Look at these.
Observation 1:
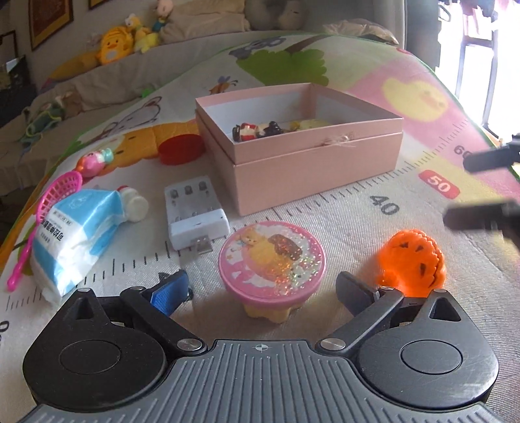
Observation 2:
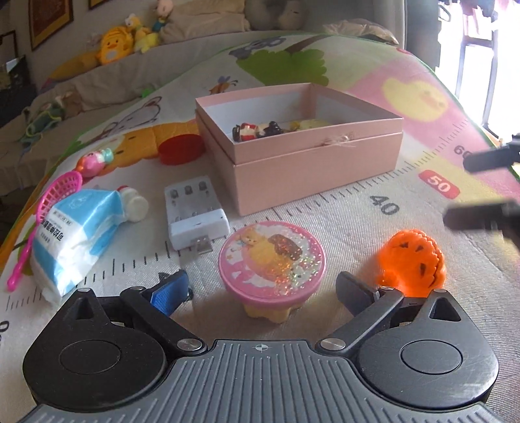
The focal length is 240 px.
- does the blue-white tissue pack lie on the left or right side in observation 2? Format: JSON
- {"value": "left"}
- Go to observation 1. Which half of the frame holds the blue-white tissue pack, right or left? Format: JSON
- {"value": "left"}
